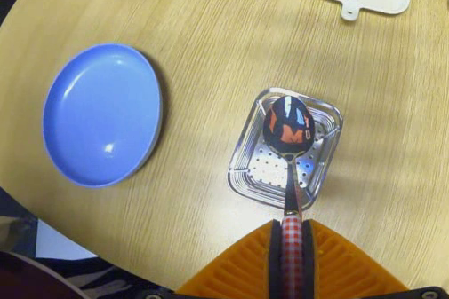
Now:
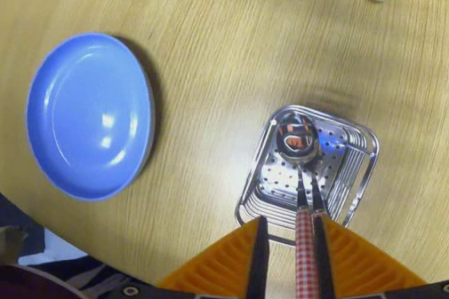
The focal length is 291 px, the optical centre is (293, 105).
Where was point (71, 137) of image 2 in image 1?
[82, 133]
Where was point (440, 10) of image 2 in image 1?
[404, 28]
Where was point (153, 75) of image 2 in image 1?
[163, 82]
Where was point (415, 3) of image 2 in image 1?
[382, 23]
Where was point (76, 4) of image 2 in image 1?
[95, 21]
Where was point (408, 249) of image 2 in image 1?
[386, 240]
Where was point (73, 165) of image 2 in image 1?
[81, 157]
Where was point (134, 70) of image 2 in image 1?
[148, 75]
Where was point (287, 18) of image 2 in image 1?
[275, 37]
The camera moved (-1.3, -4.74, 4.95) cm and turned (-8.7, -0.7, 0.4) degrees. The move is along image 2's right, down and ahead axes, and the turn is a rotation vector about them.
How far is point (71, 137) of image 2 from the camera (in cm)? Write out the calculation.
Match in image 1: (82, 133)
Lens distortion: too large to triangulate
Estimated depth ≈ 27.3 cm
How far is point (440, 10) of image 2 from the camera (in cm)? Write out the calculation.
Match in image 1: (404, 28)
Lens distortion: too large to triangulate
Estimated depth ≈ 27.8 cm
